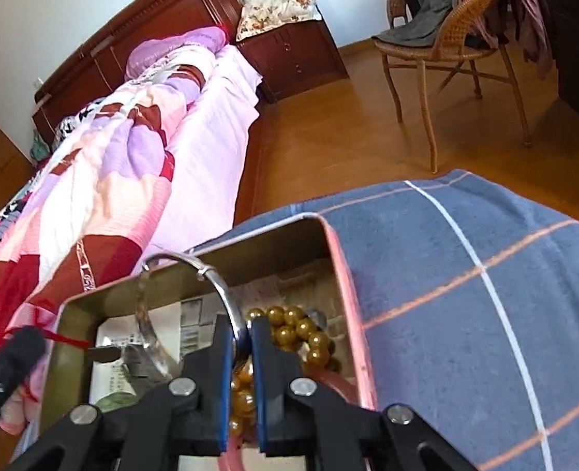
Operator: Quick one: the spot at pixel column 87, row 261 nearer the lens than the spot at pixel column 289, row 431?
Robot: no
Operator: Tell me how far into the scene the spot at pixel column 154, row 219 sits, measured from the camera.
Robot: around 64.2 cm
Operator: Looking at this photo, what's the depth of the spot at pixel column 326, row 204?
Robot: around 22.8 cm
Operator: Quick one: depth of the spot at pixel column 91, row 390?
Robot: around 18.0 cm
